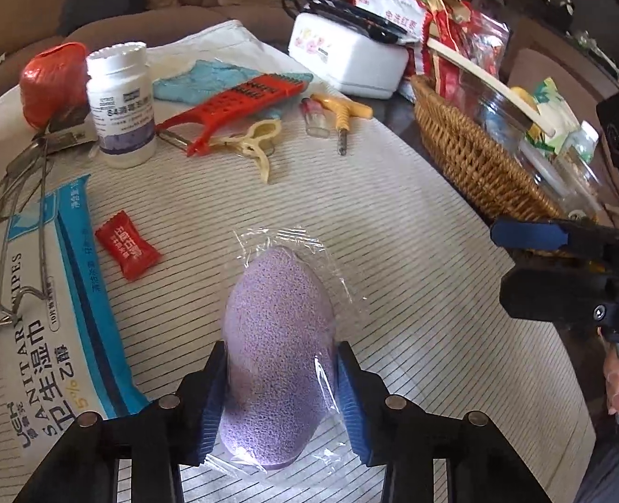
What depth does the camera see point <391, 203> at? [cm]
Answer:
22.9 centimeters.
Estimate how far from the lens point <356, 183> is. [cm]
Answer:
23.3 centimeters.
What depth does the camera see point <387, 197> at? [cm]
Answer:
23.3 centimeters.
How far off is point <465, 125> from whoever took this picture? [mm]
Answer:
217 millimeters.
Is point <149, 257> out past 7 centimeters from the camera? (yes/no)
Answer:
Yes.
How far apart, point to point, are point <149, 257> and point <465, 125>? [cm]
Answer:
27.3 centimeters.
